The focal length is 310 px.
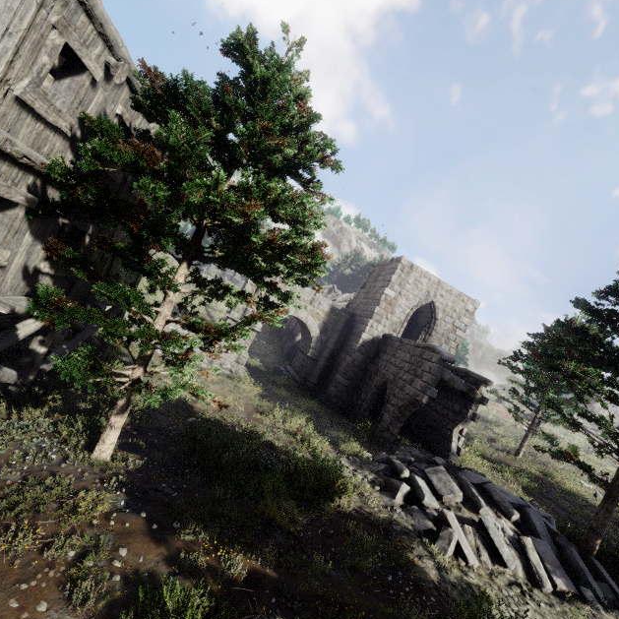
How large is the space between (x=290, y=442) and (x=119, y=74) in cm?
1135

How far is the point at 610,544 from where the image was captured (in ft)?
37.7

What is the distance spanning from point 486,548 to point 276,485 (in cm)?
551

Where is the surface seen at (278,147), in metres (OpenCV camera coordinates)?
(-0.56, -2.98, 5.76)

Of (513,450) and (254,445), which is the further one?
(513,450)

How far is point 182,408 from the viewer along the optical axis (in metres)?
11.5

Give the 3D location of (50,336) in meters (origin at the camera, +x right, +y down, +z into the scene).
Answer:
(-7.00, 0.72, 8.49)

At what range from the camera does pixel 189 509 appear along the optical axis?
19.3ft

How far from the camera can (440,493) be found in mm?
9394

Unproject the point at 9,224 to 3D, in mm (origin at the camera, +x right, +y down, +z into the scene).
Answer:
(-5379, -1516, 5613)

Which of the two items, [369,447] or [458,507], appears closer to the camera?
[458,507]

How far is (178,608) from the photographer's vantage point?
3.85 meters

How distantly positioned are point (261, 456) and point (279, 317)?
5055 millimetres

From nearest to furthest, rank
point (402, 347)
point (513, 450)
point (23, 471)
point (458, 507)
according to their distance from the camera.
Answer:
point (23, 471) → point (458, 507) → point (402, 347) → point (513, 450)

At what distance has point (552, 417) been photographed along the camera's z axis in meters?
18.2

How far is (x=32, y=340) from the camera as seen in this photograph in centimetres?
834

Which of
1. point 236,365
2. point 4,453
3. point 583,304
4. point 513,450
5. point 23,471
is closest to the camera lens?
point 23,471

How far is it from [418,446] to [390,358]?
4.28 m

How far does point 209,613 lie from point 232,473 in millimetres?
3891

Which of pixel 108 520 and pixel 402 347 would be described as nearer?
pixel 108 520

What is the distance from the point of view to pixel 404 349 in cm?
1562

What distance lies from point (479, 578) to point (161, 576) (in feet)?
22.2

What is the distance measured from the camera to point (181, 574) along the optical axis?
458 cm
